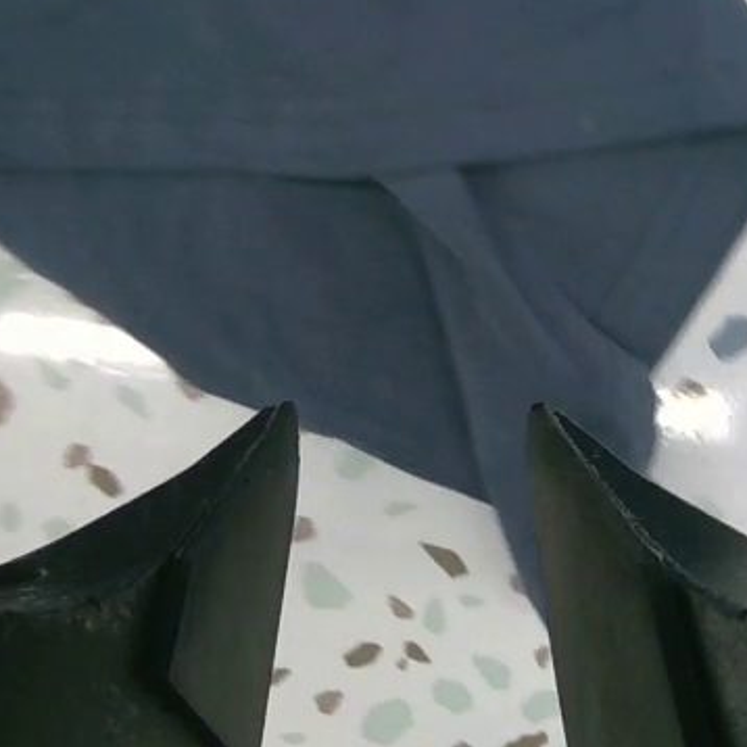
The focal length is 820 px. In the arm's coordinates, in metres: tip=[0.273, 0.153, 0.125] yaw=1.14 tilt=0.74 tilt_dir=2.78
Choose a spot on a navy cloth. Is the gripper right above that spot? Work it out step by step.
Navy cloth: pixel (393, 115)
Where the gripper would land: (436, 335)
Offset right in the picture ≈ -0.013 m
Offset up in the picture ≈ 0.068 m
Picture right, in the arm's axes = (cos(yaw), sin(yaw)) = (cos(1.14), sin(1.14)) = (0.418, 0.909)
Picture up, in the arm's axes = (-sin(yaw), cos(yaw)) = (-0.909, 0.418)
Move = offset right × picture right + offset up × picture up = -0.013 × (0.418, 0.909) + 0.068 × (-0.909, 0.418) = (-0.067, 0.017) m
Target = tip + move = (0.273, 0.153) + (-0.067, 0.017) = (0.206, 0.170) m
Length of the move = √((-0.067)² + 0.017²) = 0.069 m
Lined up (within 0.02 m)? 0.069 ≥ 0.02, so no
